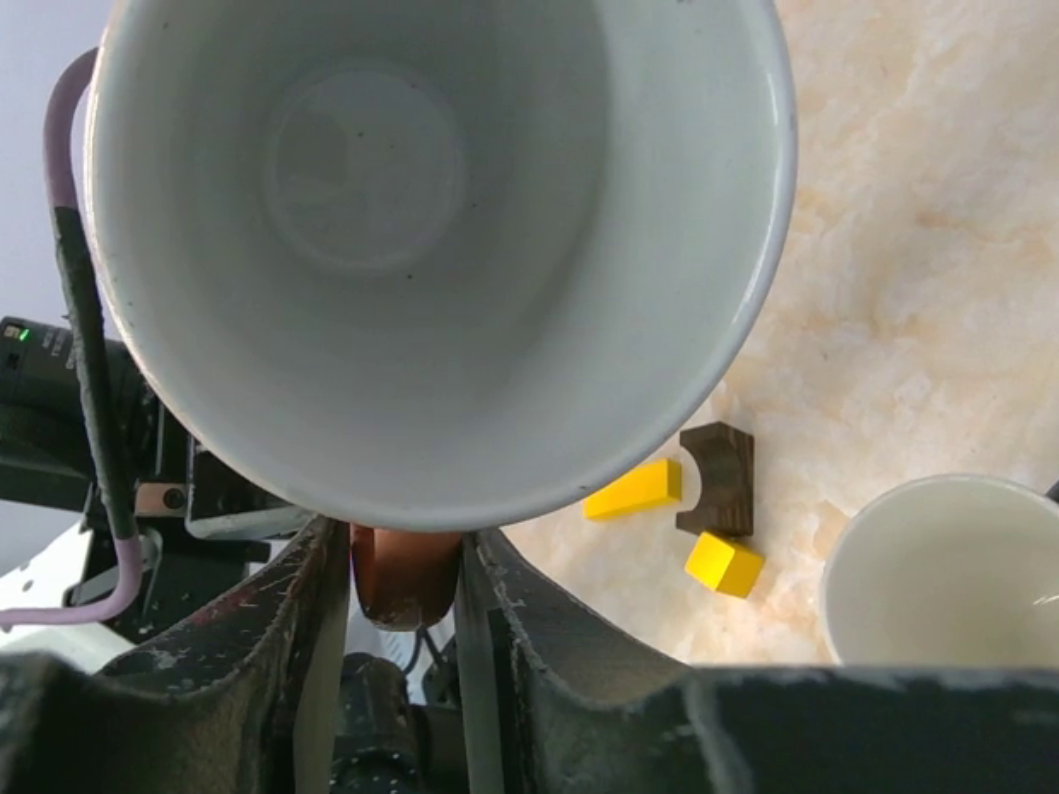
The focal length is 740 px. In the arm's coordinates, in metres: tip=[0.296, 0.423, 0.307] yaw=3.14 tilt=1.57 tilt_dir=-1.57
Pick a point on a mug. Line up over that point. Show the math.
Mug: pixel (971, 576)
Spot straight below the gripper: (1046, 747)
Offset right in the picture ≈ 0.022 m (as if seen from straight overhead; perspective puts the point's pixel left of the landing spot)
Offset up in the picture ≈ 0.044 m
Picture right, in the arm's axes = (cos(yaw), sin(yaw)) = (cos(3.14), sin(3.14)) = (-1.000, 0.002)
Picture up, in the arm's axes = (-sin(yaw), cos(yaw)) = (-0.002, -1.000)
Move = offset right × picture right + offset up × picture up = 0.022 × (-1.000, 0.002) + 0.044 × (-0.002, -1.000) = (-0.022, -0.044) m
Goal = tip + move = (0.296, 0.423) + (-0.022, -0.044) = (0.274, 0.379) m
Length of the move = √((-0.022)² + (-0.044)²) = 0.049 m
Lined up before the move (within 0.02 m)? 0.049 ≥ 0.02, so no
